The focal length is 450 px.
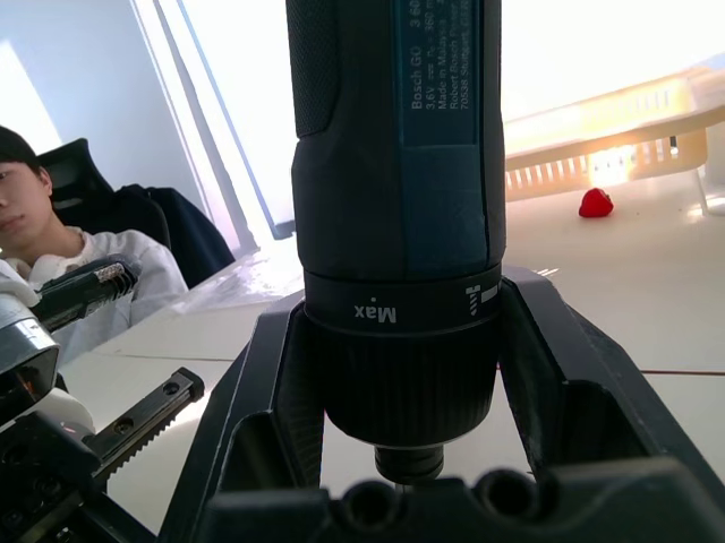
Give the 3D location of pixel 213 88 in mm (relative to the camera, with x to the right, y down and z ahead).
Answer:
(-392, -471, 1123)

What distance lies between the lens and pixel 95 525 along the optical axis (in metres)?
0.125

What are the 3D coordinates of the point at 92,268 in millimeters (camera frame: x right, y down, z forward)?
(-77, 0, 122)

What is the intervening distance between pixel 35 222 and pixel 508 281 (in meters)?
1.106

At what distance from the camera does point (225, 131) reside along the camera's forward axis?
1132 mm

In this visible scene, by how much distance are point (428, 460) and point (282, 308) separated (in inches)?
1.68

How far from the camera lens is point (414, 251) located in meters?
0.069

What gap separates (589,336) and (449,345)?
2.2 centimetres

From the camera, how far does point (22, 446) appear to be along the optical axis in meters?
0.120

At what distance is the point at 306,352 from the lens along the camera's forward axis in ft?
0.277

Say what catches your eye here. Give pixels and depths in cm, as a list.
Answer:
- person (33, 215): 90.7 cm

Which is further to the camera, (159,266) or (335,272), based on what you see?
(159,266)

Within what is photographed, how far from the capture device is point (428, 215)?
6.8cm

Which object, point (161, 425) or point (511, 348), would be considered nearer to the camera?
point (511, 348)

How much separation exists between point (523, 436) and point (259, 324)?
0.052 metres

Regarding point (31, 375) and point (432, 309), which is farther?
point (31, 375)

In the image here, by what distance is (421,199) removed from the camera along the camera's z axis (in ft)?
0.222

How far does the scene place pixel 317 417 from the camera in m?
0.087
